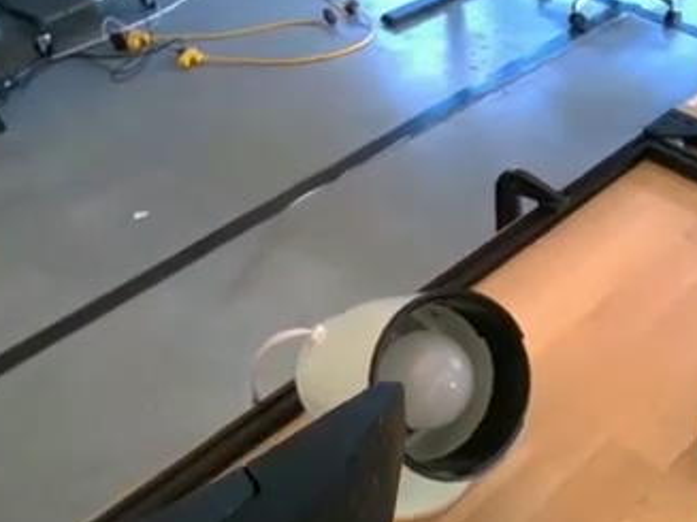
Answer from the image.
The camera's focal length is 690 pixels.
Depth estimate for the spot at pixel (550, 96), please.
Options: 244 cm | 91 cm | 149 cm | 56 cm
244 cm
Which one is less deep in the scene, the spot at pixel (148, 327) or the spot at pixel (15, 197)?
Options: the spot at pixel (148, 327) | the spot at pixel (15, 197)
the spot at pixel (148, 327)
Answer this for the image: the spot at pixel (246, 11) closer to the camera than the spot at pixel (43, 341)?
Options: No | Yes
No
What distance separates the spot at pixel (561, 116) from the spot at pixel (43, 341)?
Options: 172 cm | 26 cm | 92 cm | 49 cm
172 cm
The spot at pixel (65, 143) is how far from the camera?
Options: 262 cm | 60 cm | 126 cm
262 cm
From the viewpoint of this shot, is the spot at pixel (561, 116) under 560 cm away?
Options: Yes | No
Yes
Give the 3D distance separating the spot at pixel (148, 327) and the spot at pixel (65, 143).
Options: 54 cm | 28 cm | 195 cm | 102 cm
102 cm
